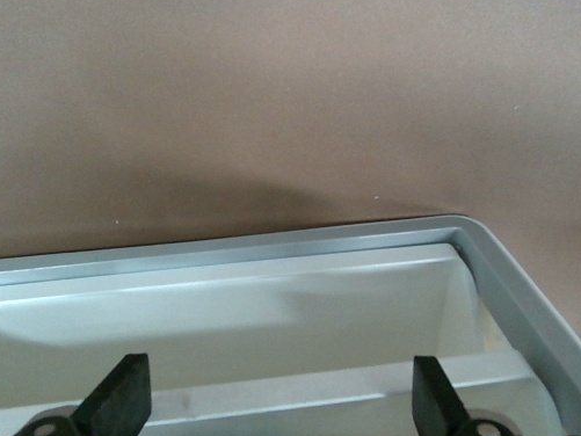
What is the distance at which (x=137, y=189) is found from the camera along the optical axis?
0.209m

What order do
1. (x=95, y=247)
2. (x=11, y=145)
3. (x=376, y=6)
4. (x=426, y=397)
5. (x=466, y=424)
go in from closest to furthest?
(x=466, y=424), (x=426, y=397), (x=376, y=6), (x=11, y=145), (x=95, y=247)

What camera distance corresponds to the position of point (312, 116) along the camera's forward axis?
0.635ft

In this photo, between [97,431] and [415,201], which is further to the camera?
[415,201]

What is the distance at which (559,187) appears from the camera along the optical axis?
0.217m

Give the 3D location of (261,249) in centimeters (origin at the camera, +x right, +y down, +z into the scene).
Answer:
(-1.3, 1.5, 20.9)

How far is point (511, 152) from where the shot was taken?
20.6 centimetres

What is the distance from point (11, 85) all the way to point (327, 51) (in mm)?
127

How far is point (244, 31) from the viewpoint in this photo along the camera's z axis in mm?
174

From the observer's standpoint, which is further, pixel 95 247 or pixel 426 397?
pixel 95 247

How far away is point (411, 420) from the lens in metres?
0.157

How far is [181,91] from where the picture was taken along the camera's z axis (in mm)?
186

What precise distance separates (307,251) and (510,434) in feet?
0.400

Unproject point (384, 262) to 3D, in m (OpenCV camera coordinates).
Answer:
(0.044, 0.021, 0.207)

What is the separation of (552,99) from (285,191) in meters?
0.127

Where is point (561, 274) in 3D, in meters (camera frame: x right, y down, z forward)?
(0.154, 0.032, 0.248)

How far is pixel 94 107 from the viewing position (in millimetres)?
188

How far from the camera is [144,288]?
0.203 metres

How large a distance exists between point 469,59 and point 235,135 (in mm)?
103

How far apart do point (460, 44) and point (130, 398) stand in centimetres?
17.7

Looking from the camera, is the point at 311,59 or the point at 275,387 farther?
the point at 311,59

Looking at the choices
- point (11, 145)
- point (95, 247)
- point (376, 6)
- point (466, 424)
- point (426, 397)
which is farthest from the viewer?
point (95, 247)

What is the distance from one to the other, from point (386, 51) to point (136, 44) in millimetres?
99
